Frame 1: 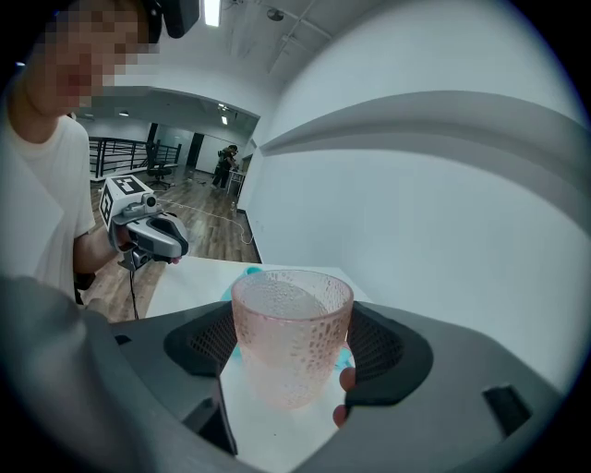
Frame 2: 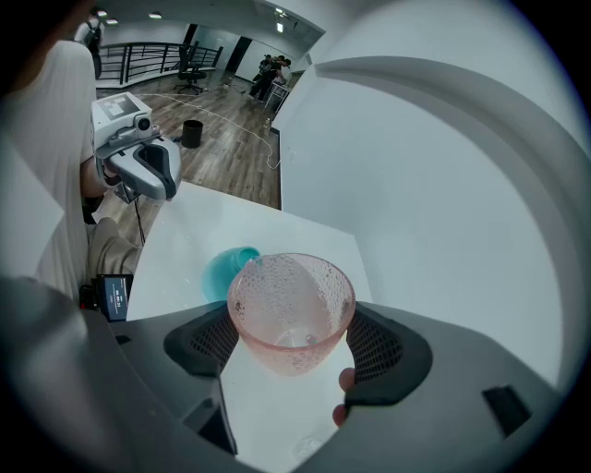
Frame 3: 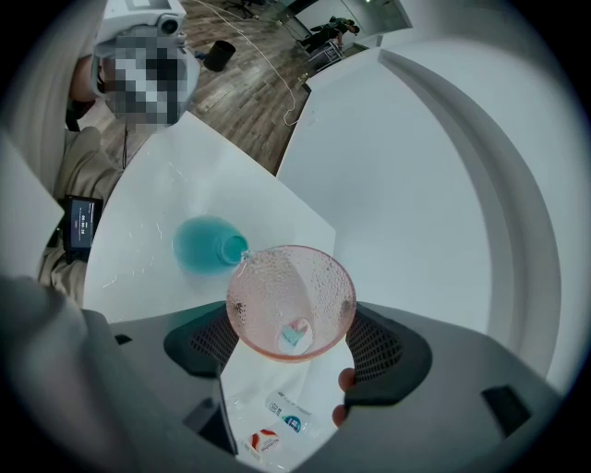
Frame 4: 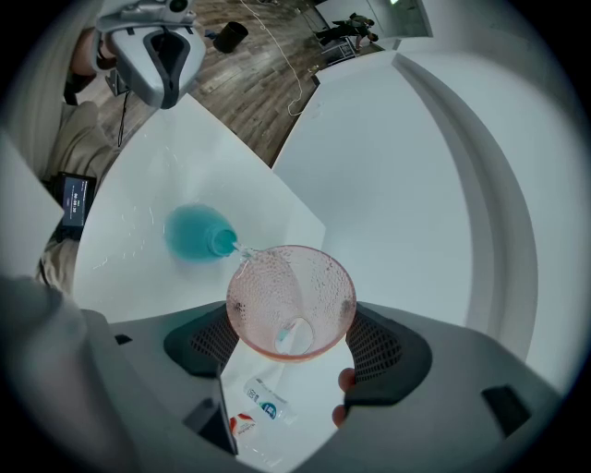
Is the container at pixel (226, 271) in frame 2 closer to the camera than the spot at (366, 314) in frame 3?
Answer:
Nope
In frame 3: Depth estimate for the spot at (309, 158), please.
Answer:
40.1 inches
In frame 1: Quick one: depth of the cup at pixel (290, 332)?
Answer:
2.3 inches
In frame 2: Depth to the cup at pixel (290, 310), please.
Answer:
4.1 inches
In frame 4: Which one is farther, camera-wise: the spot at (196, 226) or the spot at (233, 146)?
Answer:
The spot at (233, 146)
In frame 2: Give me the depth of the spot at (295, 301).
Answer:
4.0 inches
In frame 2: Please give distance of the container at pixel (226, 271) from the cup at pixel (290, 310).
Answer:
2.8 inches
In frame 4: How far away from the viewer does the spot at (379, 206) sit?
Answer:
21.3 inches
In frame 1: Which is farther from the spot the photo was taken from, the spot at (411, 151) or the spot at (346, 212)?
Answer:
The spot at (346, 212)
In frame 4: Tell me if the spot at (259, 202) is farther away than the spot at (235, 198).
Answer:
Yep
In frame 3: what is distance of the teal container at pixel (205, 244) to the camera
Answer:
4.5 inches
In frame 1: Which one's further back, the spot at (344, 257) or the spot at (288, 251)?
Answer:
The spot at (288, 251)
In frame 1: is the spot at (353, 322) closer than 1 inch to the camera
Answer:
Nope
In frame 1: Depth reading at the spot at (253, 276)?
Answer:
3.9 inches
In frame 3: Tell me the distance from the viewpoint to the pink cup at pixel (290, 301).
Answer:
3.6 inches
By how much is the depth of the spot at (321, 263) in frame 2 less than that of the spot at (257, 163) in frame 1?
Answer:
106.5 inches
